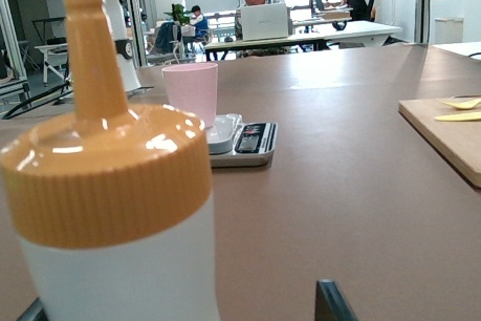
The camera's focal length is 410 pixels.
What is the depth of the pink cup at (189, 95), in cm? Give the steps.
True size ≈ 6.4 cm
Edge pixels: (168, 95), (216, 95)
Size in the image = 216 − 168 = 48 px
Depth = focal length × true size ÷ size in the image = 410 × 6.4 ÷ 48 = 54.7 cm
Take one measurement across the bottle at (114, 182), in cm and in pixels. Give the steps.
True size ≈ 4.7 cm
Edge pixels: (7, 196), (210, 171)
Size in the image = √((210 − 7)² + (196 − 171)²) = 205 px
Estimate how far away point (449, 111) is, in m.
0.596
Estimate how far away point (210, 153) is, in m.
0.509
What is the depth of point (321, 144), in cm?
56.5
